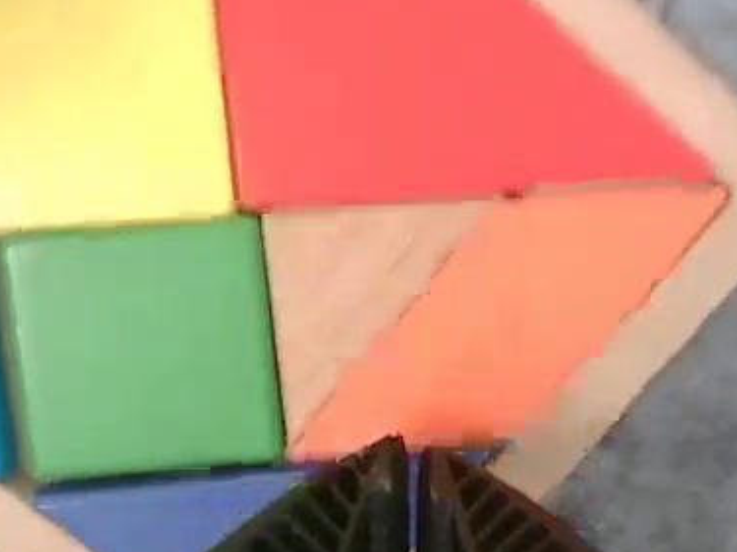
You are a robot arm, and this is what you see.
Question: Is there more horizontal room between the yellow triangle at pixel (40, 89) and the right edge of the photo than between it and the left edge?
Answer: Yes

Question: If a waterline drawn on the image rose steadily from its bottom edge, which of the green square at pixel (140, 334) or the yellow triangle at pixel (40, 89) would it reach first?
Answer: The green square

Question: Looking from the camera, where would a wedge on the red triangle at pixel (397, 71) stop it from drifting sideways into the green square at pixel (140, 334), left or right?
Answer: Left

